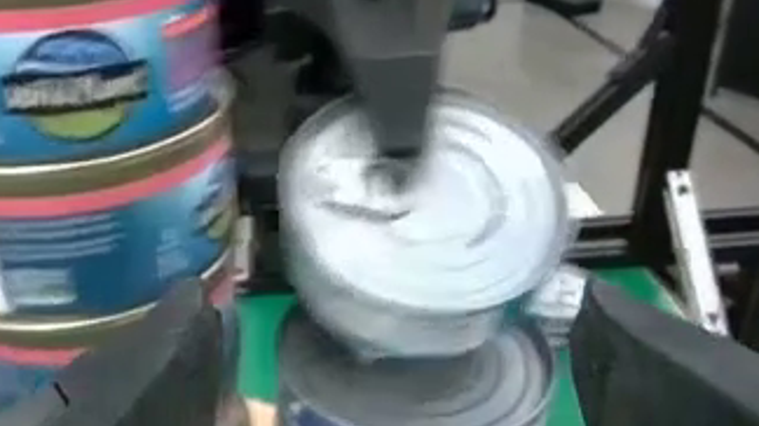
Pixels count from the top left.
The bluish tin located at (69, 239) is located 9 cm from the end effector's fingertips.
